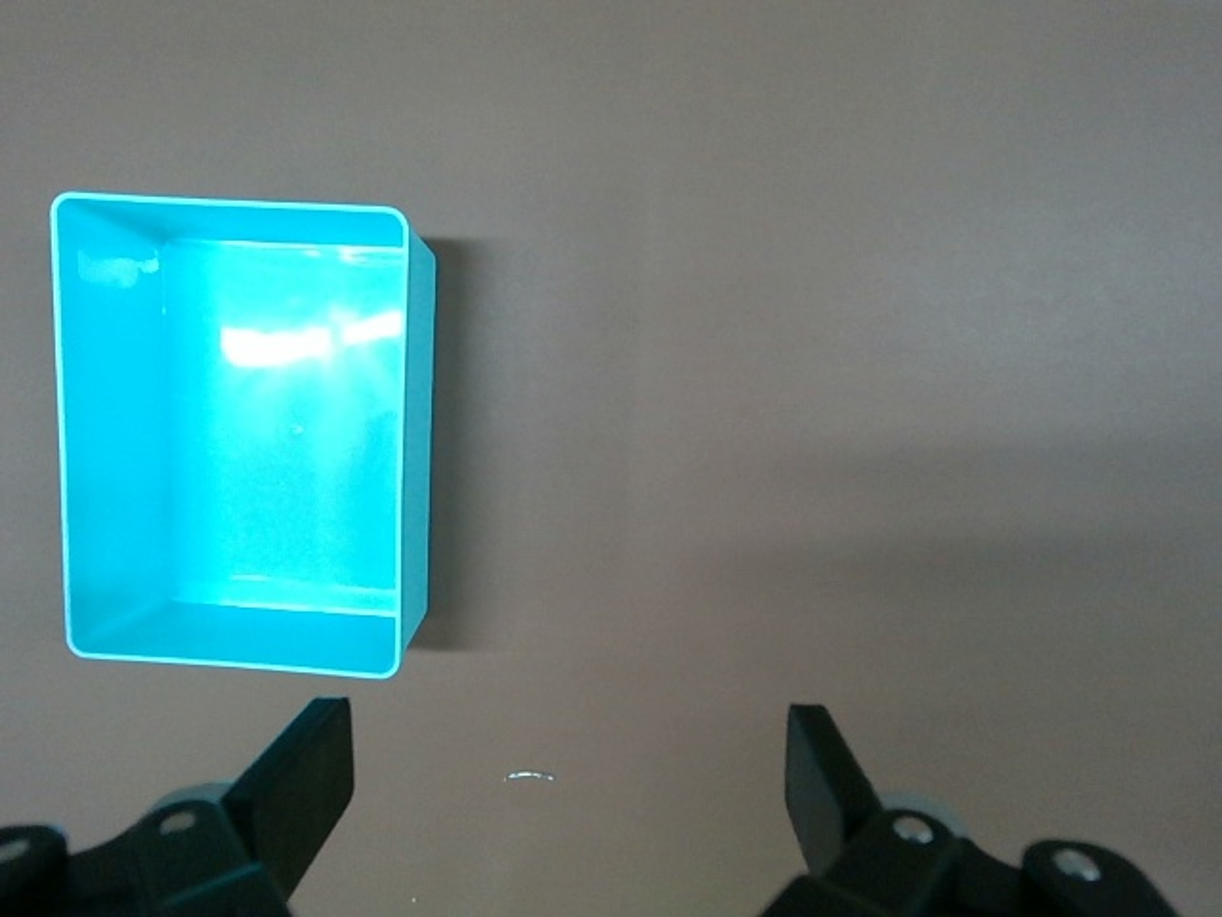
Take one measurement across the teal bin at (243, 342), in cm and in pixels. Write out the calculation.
True size ≈ 32.2 cm
Opposite edges: (232, 665), (244, 201)
Apparent size = √((244 - 232)² + (665 - 201)²) = 464 px
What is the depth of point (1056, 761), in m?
0.615
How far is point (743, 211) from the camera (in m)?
0.569
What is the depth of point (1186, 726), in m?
0.609
